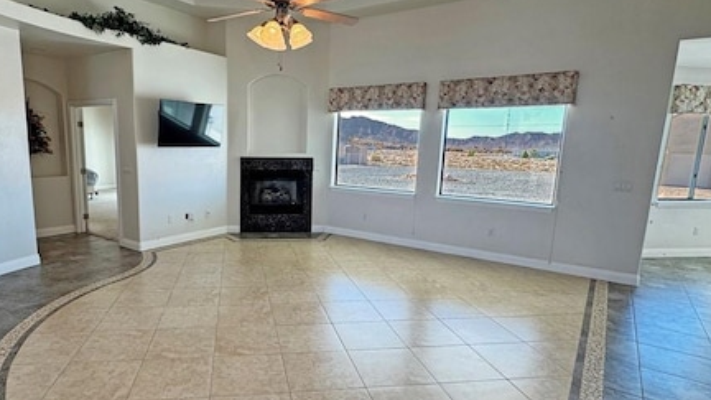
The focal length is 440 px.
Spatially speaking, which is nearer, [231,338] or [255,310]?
[231,338]

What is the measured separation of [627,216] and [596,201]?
35 cm

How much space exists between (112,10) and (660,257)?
860 cm

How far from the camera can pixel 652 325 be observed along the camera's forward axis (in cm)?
442

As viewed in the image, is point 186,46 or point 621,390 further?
point 186,46

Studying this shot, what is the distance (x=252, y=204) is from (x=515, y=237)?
4029 mm

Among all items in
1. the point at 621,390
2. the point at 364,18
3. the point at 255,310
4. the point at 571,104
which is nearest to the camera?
the point at 621,390

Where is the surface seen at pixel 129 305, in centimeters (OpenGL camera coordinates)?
(-219, -101, -389)

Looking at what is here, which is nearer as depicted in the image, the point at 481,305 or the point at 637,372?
the point at 637,372

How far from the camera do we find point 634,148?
552 centimetres

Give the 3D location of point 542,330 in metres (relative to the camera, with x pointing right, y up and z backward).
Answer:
(1.59, -1.15, -4.07)

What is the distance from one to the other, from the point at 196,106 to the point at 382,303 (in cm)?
395

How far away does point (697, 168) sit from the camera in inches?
294

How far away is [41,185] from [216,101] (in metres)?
3.02

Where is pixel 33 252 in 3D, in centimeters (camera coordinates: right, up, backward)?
(-399, -65, -486)

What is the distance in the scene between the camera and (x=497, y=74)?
6114 millimetres

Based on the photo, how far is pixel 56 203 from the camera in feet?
21.0

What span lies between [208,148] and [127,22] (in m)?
2.10

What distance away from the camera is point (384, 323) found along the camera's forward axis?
3.94 meters

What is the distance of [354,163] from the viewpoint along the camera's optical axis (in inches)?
291

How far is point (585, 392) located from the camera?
3111mm

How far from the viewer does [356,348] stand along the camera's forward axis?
135 inches

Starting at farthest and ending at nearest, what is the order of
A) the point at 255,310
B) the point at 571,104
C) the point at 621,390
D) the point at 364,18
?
the point at 364,18
the point at 571,104
the point at 255,310
the point at 621,390
